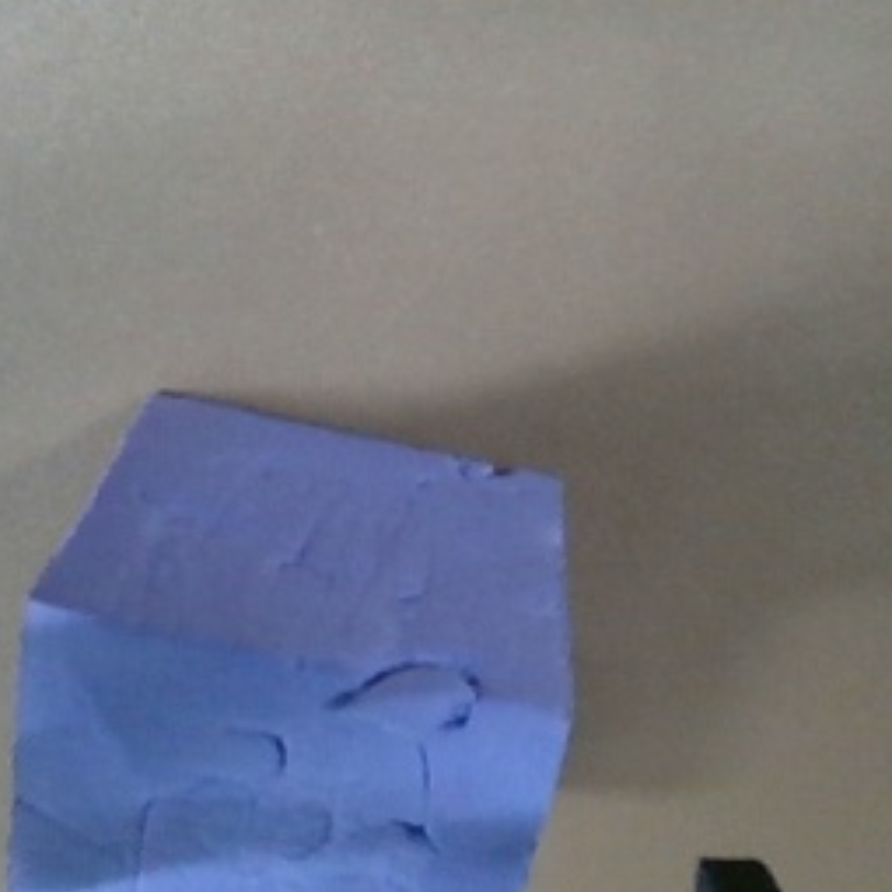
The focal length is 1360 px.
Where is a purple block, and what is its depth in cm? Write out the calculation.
Position in the image: (295, 729)
Endpoints: (15, 671), (554, 793)
Span in pixels = √((554 - 15)² + (793 - 671)²) = 553 px
Physical span ≈ 6.0 cm
Distance from the camera = focal length · physical span / span in pixels = 1360 · 6.0 / 553 = 14.8 cm
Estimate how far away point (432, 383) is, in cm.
19.6
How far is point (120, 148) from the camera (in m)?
0.186
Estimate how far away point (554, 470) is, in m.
0.199
